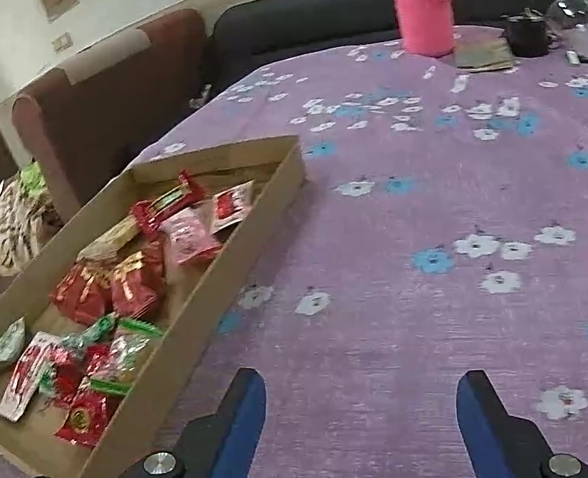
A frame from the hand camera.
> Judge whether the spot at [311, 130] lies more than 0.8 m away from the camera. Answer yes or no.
No.
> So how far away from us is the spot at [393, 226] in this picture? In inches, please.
Close to 11.1 in.
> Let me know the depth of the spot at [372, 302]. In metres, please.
Somewhere near 0.233 m.
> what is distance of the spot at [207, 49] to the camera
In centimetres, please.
Around 177.1 cm.
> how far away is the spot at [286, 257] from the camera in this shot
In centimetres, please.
29.2 cm, roughly.
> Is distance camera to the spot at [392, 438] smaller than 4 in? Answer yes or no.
No.
